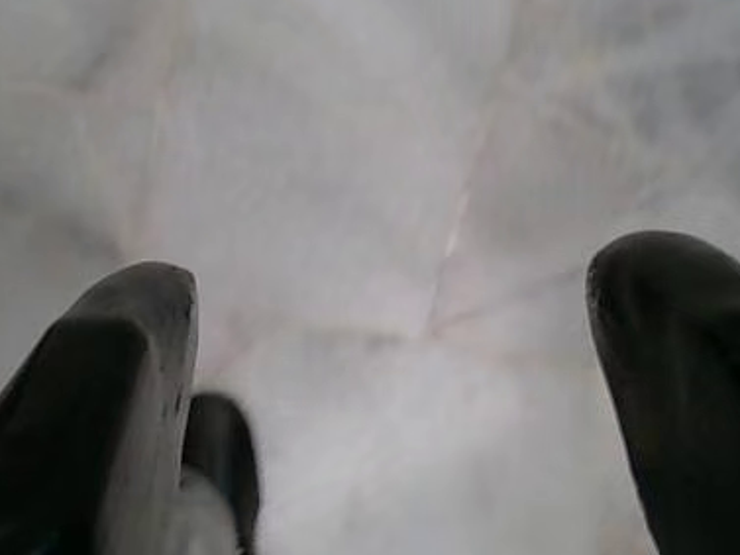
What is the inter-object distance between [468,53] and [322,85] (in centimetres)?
11.9

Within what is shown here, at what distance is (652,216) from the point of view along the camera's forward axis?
673 mm

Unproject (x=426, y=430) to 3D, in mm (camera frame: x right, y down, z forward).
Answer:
(44, 123, 652)

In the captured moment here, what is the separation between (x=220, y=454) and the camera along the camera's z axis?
593mm

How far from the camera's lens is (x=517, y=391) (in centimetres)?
66.1

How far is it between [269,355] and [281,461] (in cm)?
8.5

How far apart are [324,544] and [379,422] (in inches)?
4.21

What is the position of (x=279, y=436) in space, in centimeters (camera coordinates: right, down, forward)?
(-7.3, 12.7, 63.6)

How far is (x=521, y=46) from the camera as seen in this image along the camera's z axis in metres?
0.650

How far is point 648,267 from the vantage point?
93mm

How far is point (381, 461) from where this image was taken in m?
0.648

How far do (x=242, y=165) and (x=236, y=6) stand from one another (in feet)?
0.412

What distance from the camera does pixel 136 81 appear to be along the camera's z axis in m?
0.612

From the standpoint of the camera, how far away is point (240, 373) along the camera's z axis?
63.3cm

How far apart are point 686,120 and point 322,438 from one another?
1.283 ft

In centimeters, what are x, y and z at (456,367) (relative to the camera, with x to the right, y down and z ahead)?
(6.8, 7.3, 65.4)

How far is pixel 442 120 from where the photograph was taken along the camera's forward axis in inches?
25.37

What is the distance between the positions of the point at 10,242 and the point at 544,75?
1.472 feet
